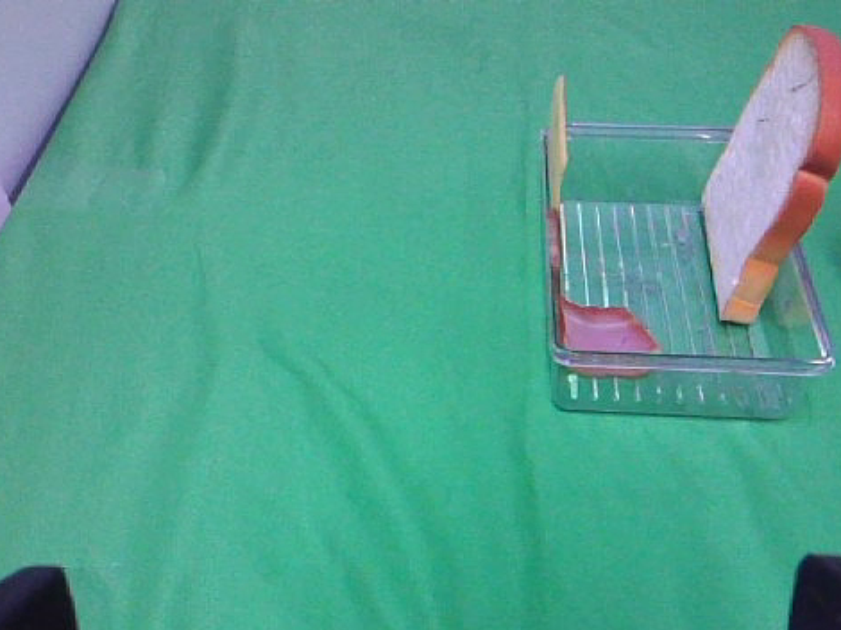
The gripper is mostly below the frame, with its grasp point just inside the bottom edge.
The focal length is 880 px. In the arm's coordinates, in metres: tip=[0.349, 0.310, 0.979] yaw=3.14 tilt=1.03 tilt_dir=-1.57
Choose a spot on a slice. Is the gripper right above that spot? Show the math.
Slice: pixel (766, 187)
Spot straight below the gripper: below the image
Error right in the image ≈ 0.178 m
Error up in the image ≈ 0.316 m
Image right, in the arm's axes = (cos(yaw), sin(yaw)) = (cos(3.14), sin(3.14)) = (-1.000, 0.002)
Image up, in the arm's axes = (-sin(yaw), cos(yaw)) = (-0.002, -1.000)
Move = error right * image right + error up * image up = 0.178 * (-1.000, 0.002) + 0.316 * (-0.002, -1.000) = (-0.179, -0.316) m
Goal = tip + move = (0.349, 0.310) + (-0.179, -0.316) = (0.170, -0.006) m
Distance to move = sqrt((-0.179)^2 + (-0.316)^2) = 0.363 m
Lined up (within 0.02 m)? 0.363 >= 0.02, so no
